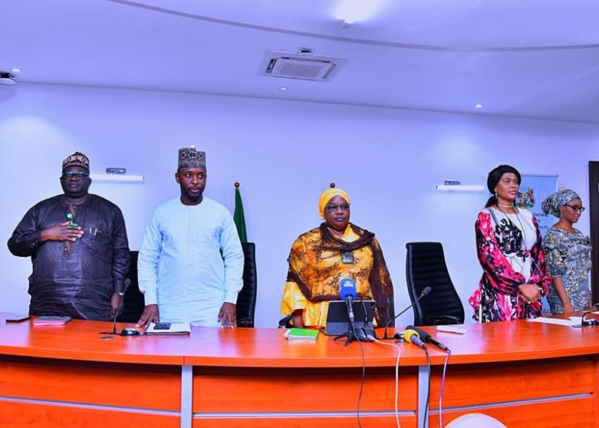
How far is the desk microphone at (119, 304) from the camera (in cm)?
216.0
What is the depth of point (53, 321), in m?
2.31
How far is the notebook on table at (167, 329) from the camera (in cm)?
216.2
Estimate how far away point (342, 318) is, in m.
2.13
